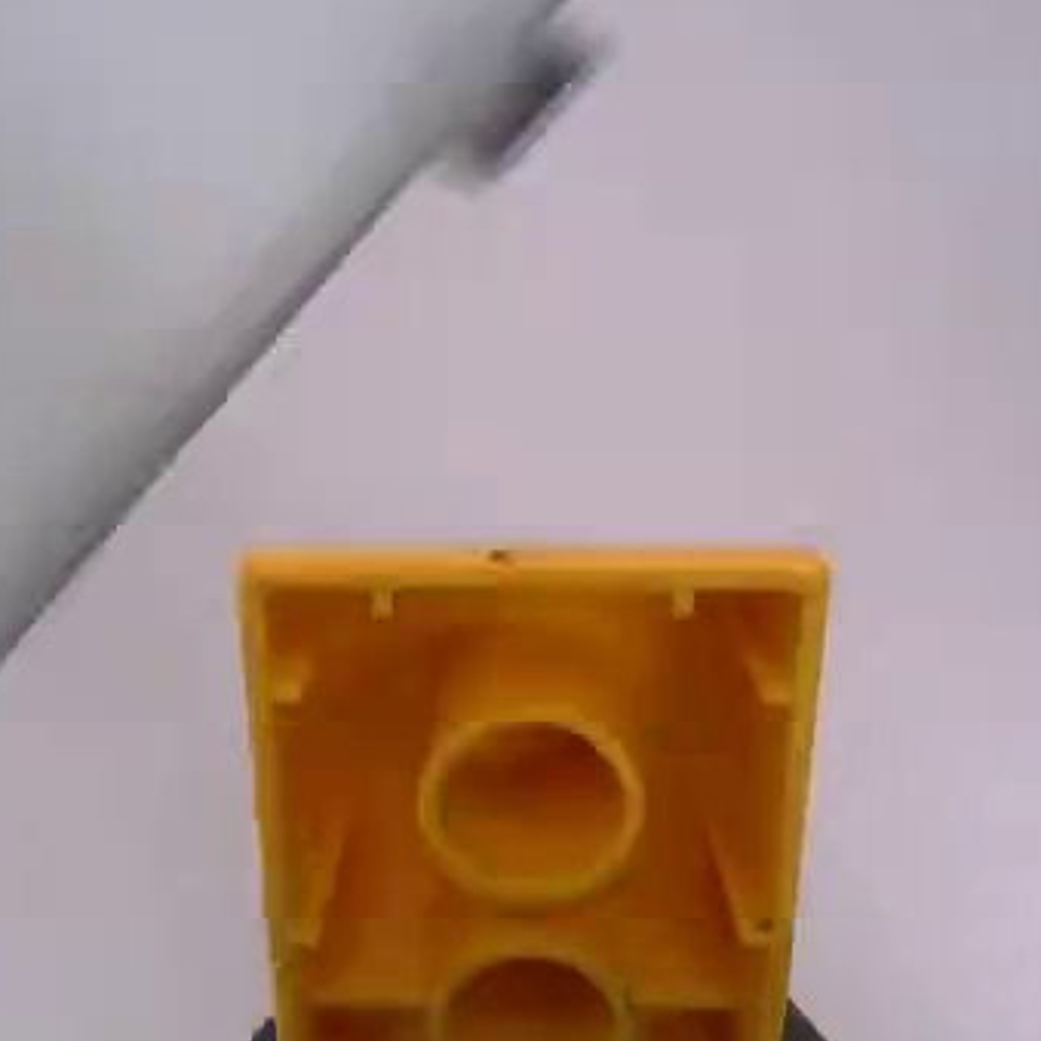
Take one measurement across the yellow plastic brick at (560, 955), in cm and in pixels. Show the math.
Physical size ≈ 3.3 cm
Edges: (274, 955), (787, 955)
Size in pixels = 787 - 274 = 513 px
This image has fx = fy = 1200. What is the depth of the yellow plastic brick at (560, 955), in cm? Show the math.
Depth = focal length · physical size / size in pixels = 1200 · 3.3 / 513 = 7.7 cm
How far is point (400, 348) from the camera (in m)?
0.431
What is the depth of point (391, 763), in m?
0.081
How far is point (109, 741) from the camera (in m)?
0.412
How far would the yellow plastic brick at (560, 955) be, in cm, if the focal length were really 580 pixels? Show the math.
Depth = focal length · physical size / size in pixels = 580 · 3.3 / 513 = 3.7 cm
